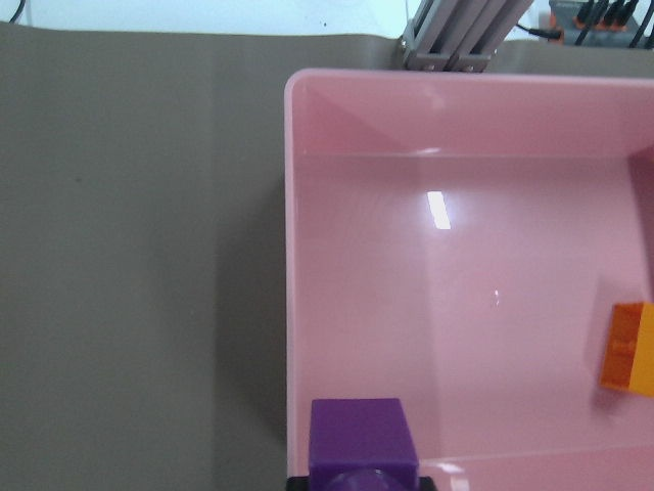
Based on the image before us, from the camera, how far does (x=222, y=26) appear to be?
0.495m

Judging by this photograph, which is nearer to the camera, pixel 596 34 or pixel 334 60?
pixel 334 60

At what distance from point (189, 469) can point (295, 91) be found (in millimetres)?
251

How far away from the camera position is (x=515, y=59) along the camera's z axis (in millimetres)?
395

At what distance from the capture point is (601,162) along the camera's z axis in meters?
0.389

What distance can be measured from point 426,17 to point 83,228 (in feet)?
0.925

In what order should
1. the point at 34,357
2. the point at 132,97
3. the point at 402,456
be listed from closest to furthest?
the point at 402,456
the point at 34,357
the point at 132,97

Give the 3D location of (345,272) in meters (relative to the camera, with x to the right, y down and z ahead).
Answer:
(0.013, 0.018, 0.348)

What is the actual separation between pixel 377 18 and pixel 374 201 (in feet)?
0.863

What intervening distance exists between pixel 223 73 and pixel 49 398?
0.262 meters

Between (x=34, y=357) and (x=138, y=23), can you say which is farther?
(x=138, y=23)

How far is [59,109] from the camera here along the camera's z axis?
34.8 centimetres

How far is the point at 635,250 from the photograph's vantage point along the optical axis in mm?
380

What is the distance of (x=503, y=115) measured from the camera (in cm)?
31.5

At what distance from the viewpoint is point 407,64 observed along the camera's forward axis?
378 mm

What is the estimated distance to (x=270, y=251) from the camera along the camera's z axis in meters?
0.346

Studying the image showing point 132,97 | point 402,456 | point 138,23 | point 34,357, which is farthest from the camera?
point 138,23

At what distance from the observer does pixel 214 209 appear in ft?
1.141

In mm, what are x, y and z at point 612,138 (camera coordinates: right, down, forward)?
(216, -83, 359)

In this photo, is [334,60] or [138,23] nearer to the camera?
[334,60]

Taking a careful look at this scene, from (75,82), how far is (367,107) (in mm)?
222

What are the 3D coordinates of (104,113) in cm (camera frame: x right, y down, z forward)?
(-16.5, -10.0, 35.1)

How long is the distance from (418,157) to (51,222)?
0.892 ft
